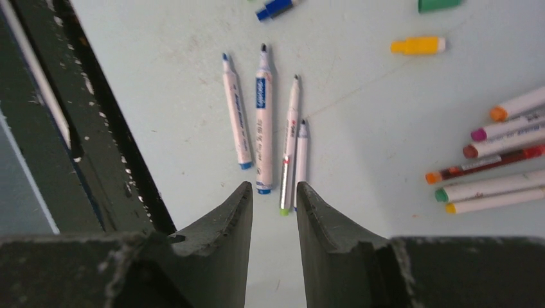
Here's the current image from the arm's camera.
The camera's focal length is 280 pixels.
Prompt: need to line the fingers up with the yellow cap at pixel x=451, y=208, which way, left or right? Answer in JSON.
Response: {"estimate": "right"}

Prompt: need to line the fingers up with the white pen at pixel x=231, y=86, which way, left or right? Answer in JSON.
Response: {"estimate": "left"}

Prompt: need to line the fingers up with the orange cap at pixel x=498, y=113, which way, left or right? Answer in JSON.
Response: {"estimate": "right"}

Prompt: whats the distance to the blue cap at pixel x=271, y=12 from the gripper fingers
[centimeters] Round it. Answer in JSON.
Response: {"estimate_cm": 17}

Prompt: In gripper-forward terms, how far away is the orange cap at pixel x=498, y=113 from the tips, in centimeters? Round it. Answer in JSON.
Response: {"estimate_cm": 9}

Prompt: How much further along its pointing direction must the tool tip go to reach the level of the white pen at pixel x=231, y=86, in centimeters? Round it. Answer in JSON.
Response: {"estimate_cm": 13}

